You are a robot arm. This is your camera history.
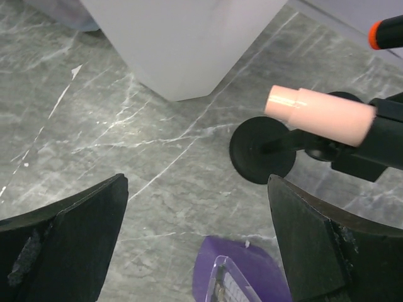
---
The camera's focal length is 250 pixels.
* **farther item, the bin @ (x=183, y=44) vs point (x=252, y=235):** Point (x=252, y=235)
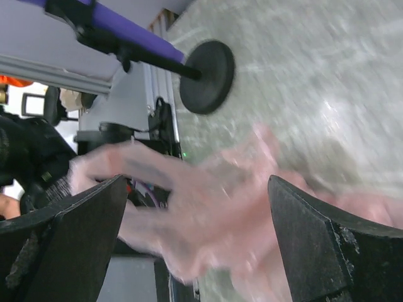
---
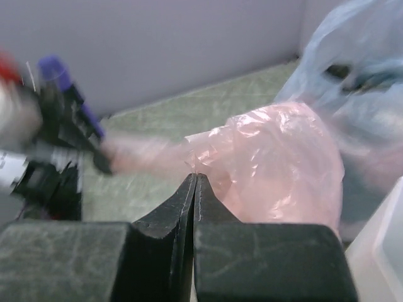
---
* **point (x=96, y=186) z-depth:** 0.631 metres
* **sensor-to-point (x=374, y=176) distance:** 0.346 metres
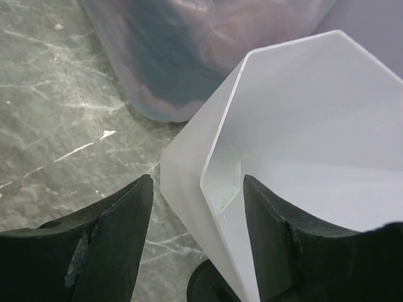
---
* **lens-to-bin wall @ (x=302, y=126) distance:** 0.295 metres
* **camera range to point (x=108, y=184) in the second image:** 0.123 metres
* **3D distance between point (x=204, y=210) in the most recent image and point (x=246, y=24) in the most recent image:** 0.187 metres
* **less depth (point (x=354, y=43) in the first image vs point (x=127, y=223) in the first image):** Point (x=127, y=223) in the first image
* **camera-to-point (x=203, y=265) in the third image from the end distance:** 0.216 metres
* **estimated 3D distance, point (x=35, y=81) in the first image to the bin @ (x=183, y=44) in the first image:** 0.318 metres
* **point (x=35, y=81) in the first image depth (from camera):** 0.383 metres
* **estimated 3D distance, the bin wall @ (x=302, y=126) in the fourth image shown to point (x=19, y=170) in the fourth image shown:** 0.383 metres
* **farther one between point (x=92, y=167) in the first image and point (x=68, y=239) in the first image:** Point (x=92, y=167) in the first image
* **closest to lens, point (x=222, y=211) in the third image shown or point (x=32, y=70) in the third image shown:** Point (x=222, y=211) in the third image shown
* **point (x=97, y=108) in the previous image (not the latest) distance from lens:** 0.772 metres
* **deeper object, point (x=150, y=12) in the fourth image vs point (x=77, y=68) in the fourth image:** Point (x=77, y=68) in the fourth image
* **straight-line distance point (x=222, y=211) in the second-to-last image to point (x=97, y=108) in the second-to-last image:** 0.780 metres
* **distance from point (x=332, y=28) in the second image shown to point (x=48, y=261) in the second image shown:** 0.296 metres
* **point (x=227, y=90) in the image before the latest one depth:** 0.761 metres
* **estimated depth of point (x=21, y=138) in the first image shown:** 0.372 metres
